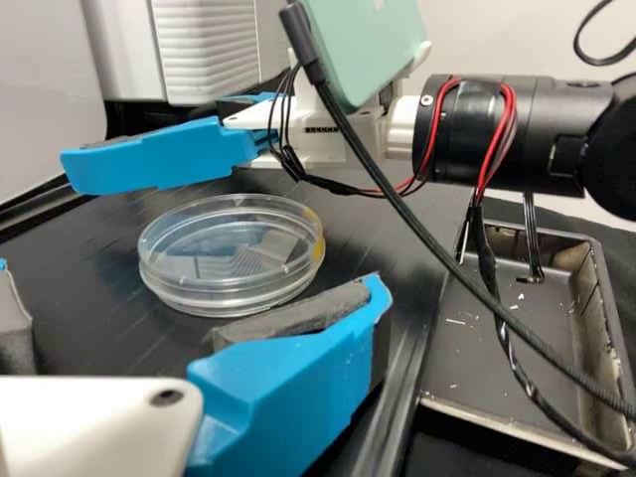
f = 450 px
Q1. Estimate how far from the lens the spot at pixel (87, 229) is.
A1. 27.0 centimetres, roughly.

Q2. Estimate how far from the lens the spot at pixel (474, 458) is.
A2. 30.1 centimetres, roughly.

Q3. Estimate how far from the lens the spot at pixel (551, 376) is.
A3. 37.8 centimetres, roughly.

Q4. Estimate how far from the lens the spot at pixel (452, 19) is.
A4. 55.7 centimetres, roughly.

